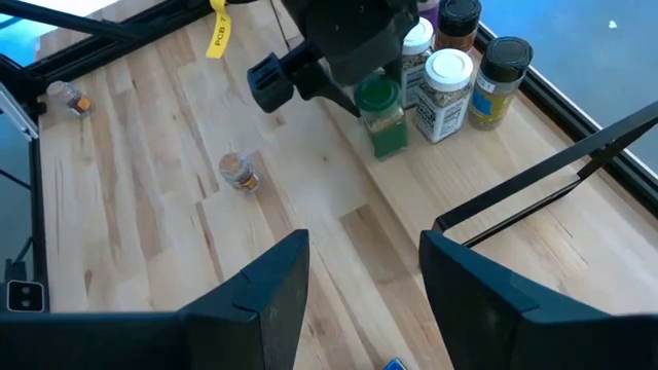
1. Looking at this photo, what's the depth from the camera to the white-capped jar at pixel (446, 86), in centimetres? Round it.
That's 32 centimetres.
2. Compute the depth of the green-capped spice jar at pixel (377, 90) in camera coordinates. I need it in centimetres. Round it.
About 32 centimetres from the camera.
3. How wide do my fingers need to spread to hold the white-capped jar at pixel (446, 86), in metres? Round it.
The white-capped jar at pixel (446, 86): about 0.05 metres.
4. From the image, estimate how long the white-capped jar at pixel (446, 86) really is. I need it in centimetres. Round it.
Looks like 11 centimetres.
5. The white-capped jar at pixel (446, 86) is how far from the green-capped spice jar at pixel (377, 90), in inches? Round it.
Approximately 3 inches.
